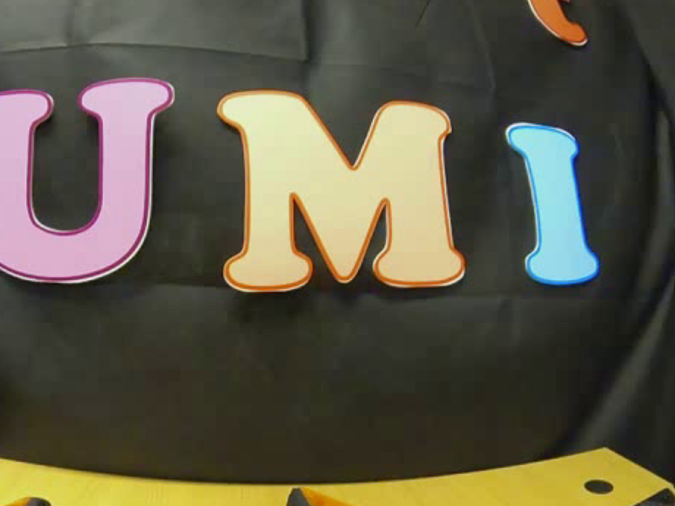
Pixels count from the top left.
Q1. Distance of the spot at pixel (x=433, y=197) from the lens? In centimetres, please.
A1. 67.4 centimetres

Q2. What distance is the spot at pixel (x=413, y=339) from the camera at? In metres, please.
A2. 0.666 metres

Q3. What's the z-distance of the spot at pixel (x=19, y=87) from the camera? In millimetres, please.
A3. 529 millimetres

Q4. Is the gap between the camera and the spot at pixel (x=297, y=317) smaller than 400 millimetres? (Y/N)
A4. N

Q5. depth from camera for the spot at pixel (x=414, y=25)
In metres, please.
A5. 0.690 metres

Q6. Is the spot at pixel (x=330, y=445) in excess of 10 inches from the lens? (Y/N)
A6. Y

